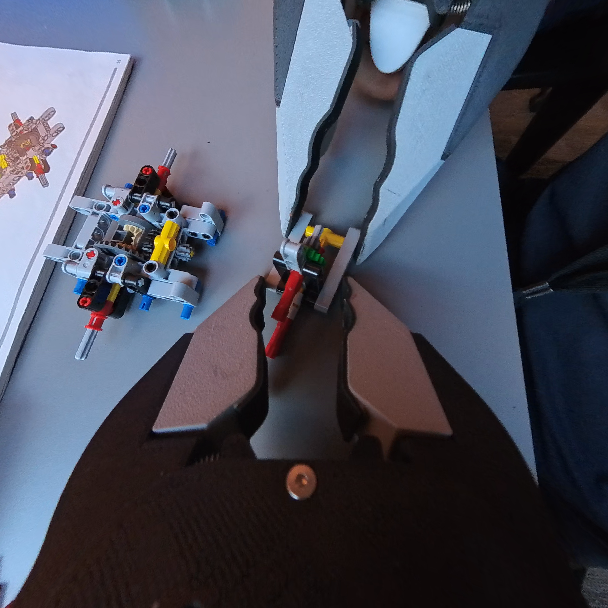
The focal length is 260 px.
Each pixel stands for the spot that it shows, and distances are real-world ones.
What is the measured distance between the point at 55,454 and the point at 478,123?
33.1cm

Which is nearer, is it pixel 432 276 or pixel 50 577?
pixel 50 577

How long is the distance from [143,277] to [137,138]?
0.391 ft

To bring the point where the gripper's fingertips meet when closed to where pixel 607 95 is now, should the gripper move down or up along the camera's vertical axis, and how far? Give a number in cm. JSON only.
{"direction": "up", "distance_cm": 83.4}

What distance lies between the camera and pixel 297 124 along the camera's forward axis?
12.1 cm

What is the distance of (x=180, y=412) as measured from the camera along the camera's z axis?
0.07 metres

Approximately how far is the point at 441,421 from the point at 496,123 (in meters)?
1.42

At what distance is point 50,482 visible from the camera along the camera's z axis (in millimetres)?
131

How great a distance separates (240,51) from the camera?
19.8cm

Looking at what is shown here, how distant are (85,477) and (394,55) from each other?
192 mm

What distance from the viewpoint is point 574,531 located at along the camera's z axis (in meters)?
0.21

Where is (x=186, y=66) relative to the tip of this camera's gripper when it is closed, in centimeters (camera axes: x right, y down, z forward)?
(-8.9, -16.7, 4.3)

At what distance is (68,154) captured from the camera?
0.17 meters

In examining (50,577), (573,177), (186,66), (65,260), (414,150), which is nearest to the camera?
(50,577)

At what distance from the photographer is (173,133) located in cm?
18.2

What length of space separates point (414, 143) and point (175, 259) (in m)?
0.14

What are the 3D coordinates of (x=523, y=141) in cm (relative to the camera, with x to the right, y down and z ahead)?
(31.0, -23.0, 36.0)

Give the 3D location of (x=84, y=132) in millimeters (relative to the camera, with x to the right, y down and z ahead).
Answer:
(-153, -119, 178)

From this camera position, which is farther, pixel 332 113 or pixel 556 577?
pixel 332 113

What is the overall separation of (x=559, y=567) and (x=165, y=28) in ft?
1.14

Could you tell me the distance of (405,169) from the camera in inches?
4.69

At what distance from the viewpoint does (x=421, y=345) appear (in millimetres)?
87

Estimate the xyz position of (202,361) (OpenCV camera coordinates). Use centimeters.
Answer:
(-3.3, 1.8, 8.2)

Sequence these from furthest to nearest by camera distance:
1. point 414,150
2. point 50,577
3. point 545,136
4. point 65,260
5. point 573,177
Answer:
point 545,136
point 573,177
point 65,260
point 414,150
point 50,577

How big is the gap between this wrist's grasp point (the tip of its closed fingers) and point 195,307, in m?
0.07

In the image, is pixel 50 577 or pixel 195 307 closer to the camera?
pixel 50 577

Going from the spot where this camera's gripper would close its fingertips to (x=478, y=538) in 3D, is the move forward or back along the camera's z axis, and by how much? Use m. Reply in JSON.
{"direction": "back", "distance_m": 0.109}
